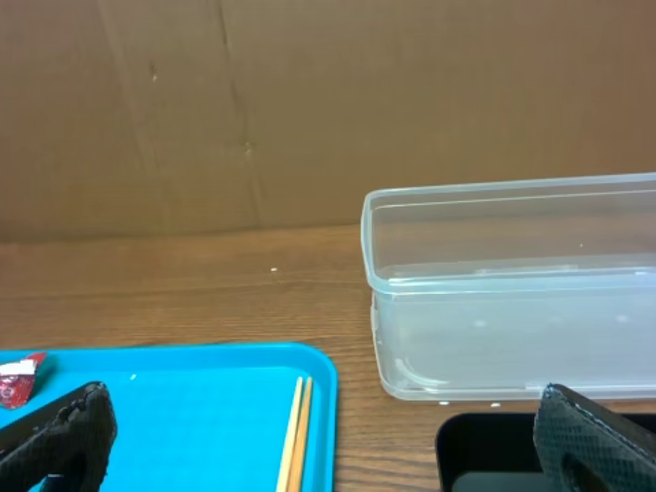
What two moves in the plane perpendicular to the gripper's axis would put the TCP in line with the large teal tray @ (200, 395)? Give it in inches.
Left: 4.0 in, down: 7.5 in
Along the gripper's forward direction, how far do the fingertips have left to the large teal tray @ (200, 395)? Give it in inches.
8.0 in
